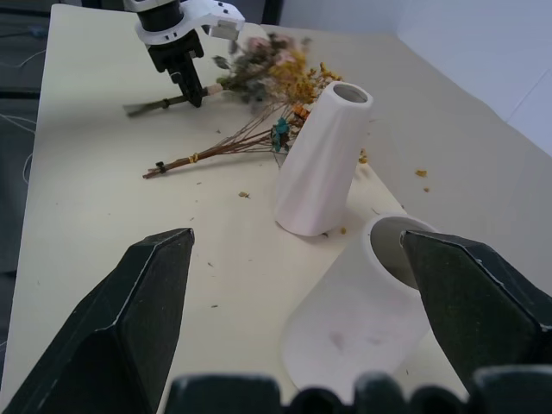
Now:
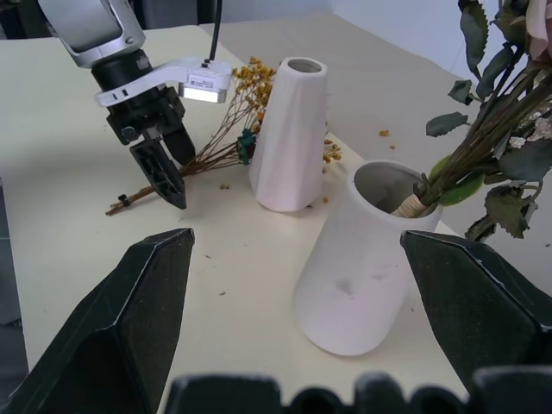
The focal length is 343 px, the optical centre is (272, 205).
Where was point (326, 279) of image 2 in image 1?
[320, 325]
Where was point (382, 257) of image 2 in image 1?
[382, 321]
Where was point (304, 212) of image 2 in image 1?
[318, 239]
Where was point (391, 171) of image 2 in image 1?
[414, 229]
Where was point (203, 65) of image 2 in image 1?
moved
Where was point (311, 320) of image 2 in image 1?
[296, 359]
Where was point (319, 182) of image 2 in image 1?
[340, 212]
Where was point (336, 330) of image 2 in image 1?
[319, 378]
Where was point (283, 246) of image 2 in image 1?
[288, 270]
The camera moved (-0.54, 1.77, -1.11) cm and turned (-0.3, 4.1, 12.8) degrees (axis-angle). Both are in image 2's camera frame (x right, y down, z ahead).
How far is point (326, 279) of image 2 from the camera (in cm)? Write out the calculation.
In image 1: (320, 325)
Lens distortion: small
With the camera's turn undone = (320, 325) rotated by (0.3, -4.1, -12.8) degrees = (320, 311)
Disparity in y = 311 - 279 = 32 px
Pixels from centre = 311 - 205 = 106 px
Depth = (focal length × move down - pixels from centre × move ahead) / disparity = (343 × 1.77 - 106 × (-1.11)) / 32 = (607.11 - (-117.66)) / 32 = 724.77 / 32 = 22.6 cm
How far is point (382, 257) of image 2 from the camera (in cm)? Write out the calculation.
In image 1: (382, 321)
Lens distortion: small
With the camera's turn undone = (382, 321) rotated by (0.3, -4.1, -12.8) degrees = (378, 293)
Disparity in y = 293 - 257 = 36 px
Pixels from centre = 293 - 205 = 88 px
Depth = (focal length × move down - pixels from centre × move ahead) / disparity = (343 × 1.77 - 88 × (-1.11)) / 36 = (607.11 - (-97.68)) / 36 = 704.79 / 36 = 19.6 cm
